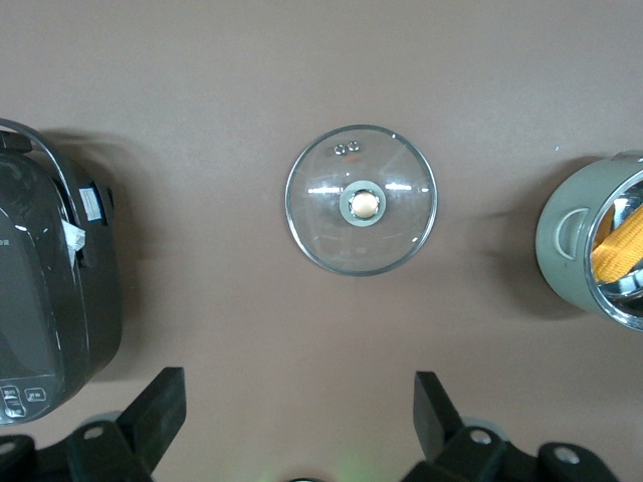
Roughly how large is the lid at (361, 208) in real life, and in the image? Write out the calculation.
True span ≈ 24.1 cm
Edge pixels: (361, 125), (361, 275)
Apparent span = 275 − 125 = 150 px
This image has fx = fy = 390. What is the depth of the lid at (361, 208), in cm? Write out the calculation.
Distance from the camera = focal length × true span / apparent span = 390 × 24.1 / 150 = 62.7 cm
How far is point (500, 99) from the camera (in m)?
0.602
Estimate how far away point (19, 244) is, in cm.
43.2
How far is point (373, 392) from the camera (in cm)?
68.5
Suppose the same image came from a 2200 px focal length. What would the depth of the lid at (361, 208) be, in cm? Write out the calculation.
Distance from the camera = focal length × true span / apparent span = 2200 × 24.1 / 150 = 353.5 cm
